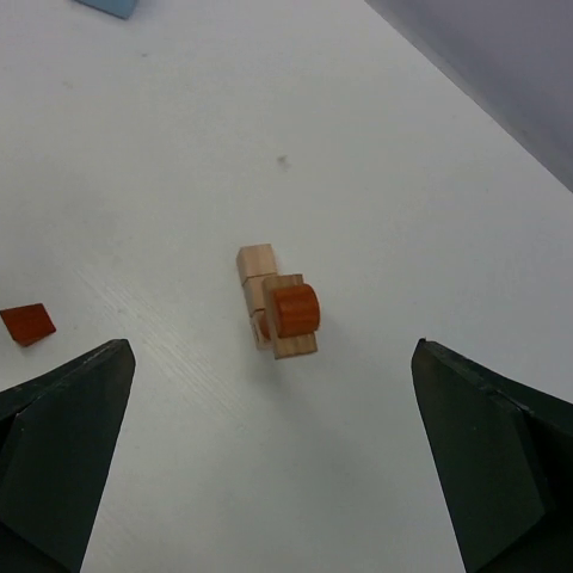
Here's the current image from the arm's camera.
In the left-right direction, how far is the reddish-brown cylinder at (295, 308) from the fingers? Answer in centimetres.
Right 1.7 centimetres.
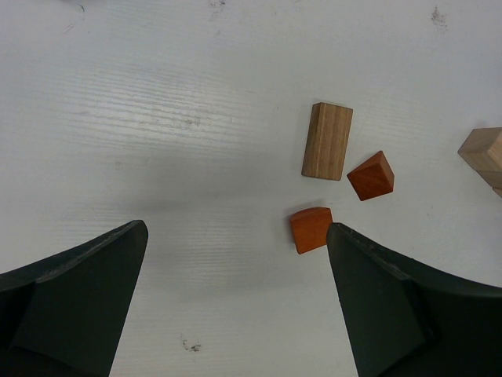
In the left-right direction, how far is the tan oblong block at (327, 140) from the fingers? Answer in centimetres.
Right 6.8 centimetres.
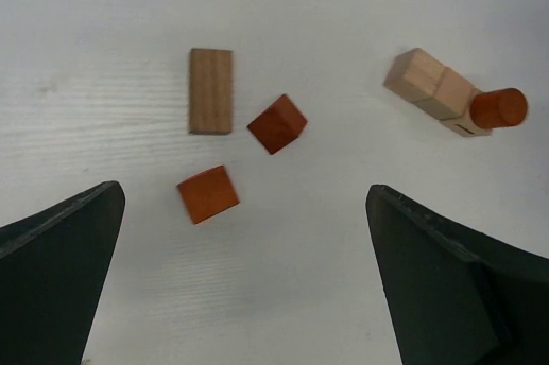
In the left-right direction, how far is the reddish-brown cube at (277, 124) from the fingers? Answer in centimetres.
Right 1.8 centimetres.
